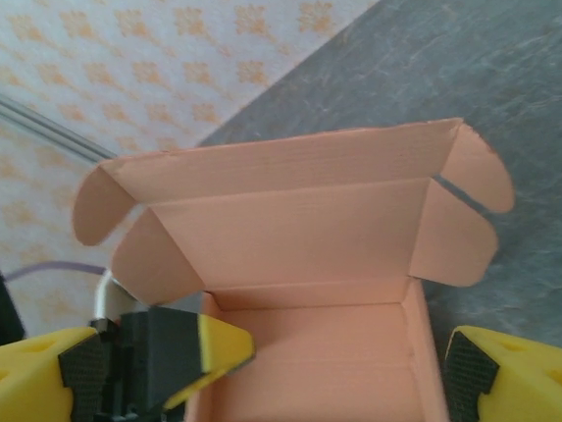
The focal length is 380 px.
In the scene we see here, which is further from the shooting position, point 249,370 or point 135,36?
point 135,36

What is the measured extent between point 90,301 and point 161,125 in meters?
0.38

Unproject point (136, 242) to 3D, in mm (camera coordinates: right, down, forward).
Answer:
(-82, 18, 217)

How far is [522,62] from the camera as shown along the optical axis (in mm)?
302

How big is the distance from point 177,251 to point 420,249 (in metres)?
0.14

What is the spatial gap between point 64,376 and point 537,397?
0.09 metres

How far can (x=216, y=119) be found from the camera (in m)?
0.73

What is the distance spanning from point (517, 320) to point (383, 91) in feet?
0.88

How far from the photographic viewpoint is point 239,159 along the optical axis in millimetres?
171

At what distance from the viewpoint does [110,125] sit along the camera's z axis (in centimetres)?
78.7

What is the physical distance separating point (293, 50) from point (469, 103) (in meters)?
0.34

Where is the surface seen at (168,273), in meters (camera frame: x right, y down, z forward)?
(-0.072, 0.040, 0.243)

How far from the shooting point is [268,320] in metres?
0.29

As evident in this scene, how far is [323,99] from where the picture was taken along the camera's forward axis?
49.7 centimetres

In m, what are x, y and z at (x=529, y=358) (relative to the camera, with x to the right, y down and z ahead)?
(0.047, 0.028, 0.074)

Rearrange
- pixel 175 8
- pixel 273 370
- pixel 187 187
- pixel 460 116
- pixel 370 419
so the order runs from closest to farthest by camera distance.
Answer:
1. pixel 187 187
2. pixel 370 419
3. pixel 273 370
4. pixel 460 116
5. pixel 175 8

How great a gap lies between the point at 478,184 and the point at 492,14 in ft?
0.89

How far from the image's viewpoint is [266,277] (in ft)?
0.84

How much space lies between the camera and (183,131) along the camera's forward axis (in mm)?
776

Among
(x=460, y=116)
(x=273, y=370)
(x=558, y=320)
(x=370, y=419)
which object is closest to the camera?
(x=558, y=320)

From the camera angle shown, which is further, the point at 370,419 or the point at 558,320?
the point at 370,419

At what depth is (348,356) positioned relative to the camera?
0.27 metres

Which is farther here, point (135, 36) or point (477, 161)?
point (135, 36)
